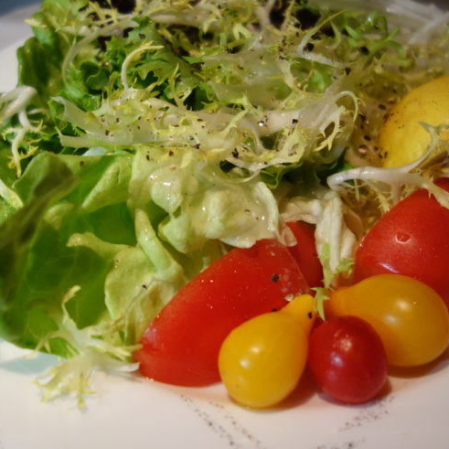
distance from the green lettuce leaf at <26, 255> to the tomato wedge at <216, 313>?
Close to 60 mm.
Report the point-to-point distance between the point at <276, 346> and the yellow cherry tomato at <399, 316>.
Approximately 37 mm.
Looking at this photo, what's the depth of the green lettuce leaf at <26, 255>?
Maybe 268 mm.
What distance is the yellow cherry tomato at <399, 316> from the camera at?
About 262 mm from the camera.
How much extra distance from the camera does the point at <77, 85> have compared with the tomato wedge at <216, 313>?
56 mm farther.
